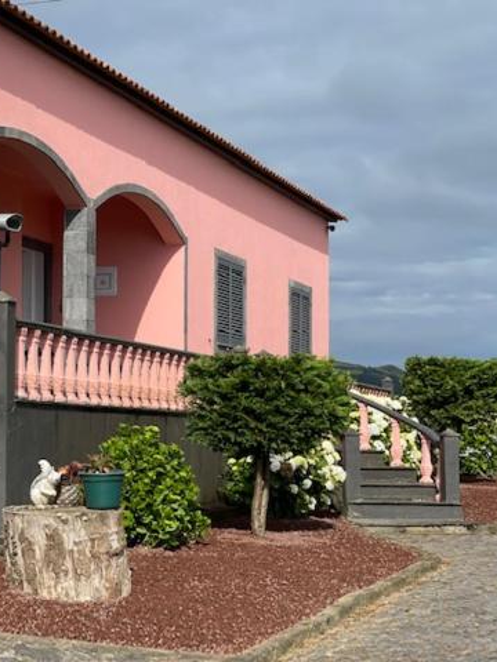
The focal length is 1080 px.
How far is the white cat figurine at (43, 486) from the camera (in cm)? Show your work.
Endpoints: (51, 463), (37, 507)
Real span ≈ 37.1 cm
Span in pixels = √((51 - 37)² + (507 - 463)²) = 46 px
Depth = focal length · real span / span in pixels = 1080 · 37.1 / 46 = 871.0 cm
